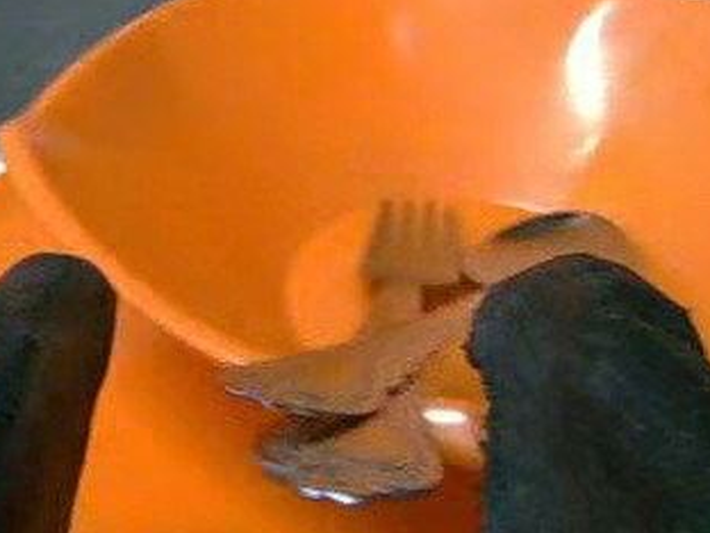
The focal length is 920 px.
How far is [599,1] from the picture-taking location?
0.26 metres

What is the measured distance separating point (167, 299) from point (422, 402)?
0.05 m

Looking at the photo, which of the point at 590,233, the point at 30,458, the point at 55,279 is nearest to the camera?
the point at 30,458

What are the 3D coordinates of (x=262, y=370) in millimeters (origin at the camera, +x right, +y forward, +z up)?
(-13, 128, -14)

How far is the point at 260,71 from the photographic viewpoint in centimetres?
24.2

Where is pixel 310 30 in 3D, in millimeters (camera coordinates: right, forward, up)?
(-13, 254, 66)

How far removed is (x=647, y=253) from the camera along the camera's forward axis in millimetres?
235

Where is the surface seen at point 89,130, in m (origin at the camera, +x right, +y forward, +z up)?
(-0.056, 0.187, 0.029)

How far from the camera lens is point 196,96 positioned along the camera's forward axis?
225 mm

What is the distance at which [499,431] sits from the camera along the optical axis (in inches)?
3.70

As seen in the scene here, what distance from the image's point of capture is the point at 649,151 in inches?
9.76

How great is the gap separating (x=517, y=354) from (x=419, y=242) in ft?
0.49

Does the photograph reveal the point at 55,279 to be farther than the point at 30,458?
Yes

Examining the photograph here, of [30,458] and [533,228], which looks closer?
[30,458]

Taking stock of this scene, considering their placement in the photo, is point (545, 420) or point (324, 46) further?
point (324, 46)

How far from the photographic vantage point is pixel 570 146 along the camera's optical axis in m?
0.26

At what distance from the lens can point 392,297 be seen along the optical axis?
0.737 feet

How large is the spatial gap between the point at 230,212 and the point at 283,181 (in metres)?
0.02

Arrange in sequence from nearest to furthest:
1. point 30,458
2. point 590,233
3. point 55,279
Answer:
point 30,458
point 55,279
point 590,233

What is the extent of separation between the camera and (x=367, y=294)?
227mm

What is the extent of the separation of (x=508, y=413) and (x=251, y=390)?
1.60 inches

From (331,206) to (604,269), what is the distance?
0.15 meters

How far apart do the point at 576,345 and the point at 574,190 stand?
6.86 inches
